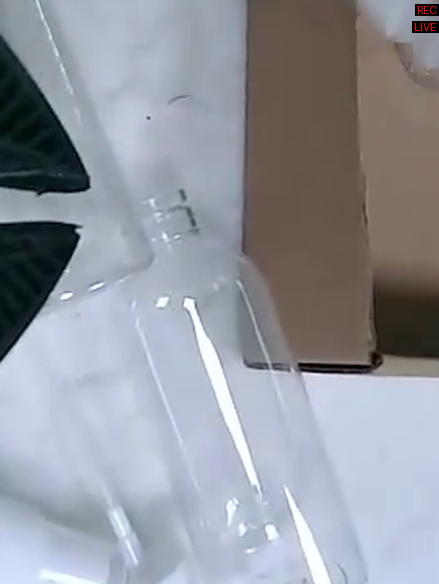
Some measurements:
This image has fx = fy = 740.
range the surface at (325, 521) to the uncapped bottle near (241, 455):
4.1 cm
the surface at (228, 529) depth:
22.5 cm
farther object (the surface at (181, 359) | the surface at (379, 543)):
the surface at (379, 543)
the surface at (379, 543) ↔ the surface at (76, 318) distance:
13.6 cm
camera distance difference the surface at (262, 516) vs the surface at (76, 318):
3.3 cm
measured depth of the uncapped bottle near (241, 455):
22.8 cm
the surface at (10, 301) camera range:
11.3 cm
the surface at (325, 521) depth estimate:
24.7 cm
